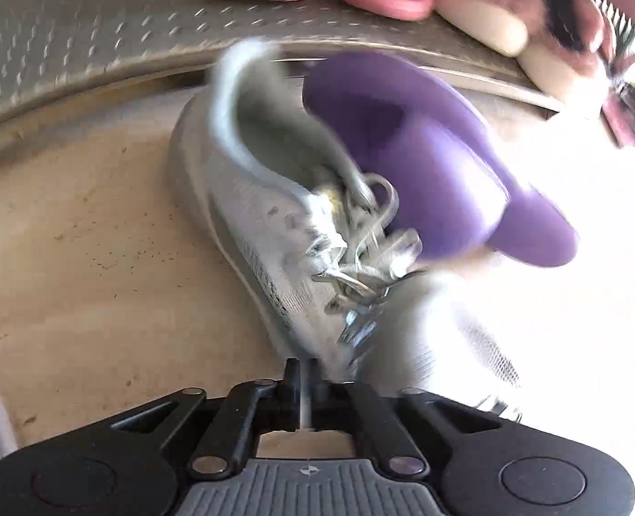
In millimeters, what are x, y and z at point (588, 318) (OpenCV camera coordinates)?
(274, 55, 252)

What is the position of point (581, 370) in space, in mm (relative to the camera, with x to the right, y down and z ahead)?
(256, 102, 234)

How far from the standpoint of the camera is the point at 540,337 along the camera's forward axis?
0.225 metres

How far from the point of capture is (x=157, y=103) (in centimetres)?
18.9

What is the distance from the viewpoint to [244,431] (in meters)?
0.063

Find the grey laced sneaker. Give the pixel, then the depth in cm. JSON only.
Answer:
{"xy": [269, 222], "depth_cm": 11.4}

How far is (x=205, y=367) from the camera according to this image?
0.526 feet

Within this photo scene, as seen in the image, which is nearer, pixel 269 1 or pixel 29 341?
pixel 29 341

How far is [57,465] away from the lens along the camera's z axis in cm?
4.1

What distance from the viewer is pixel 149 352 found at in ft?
0.506

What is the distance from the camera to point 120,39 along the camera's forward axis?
150 mm

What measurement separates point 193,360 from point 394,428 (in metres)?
0.126

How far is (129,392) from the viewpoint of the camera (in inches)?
5.74

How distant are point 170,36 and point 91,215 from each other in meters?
0.120

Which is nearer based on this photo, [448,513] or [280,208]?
[448,513]

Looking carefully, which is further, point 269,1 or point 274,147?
point 269,1

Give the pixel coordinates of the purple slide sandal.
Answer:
[433, 158]

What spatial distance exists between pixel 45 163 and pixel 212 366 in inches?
6.88

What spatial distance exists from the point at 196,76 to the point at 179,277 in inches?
5.51
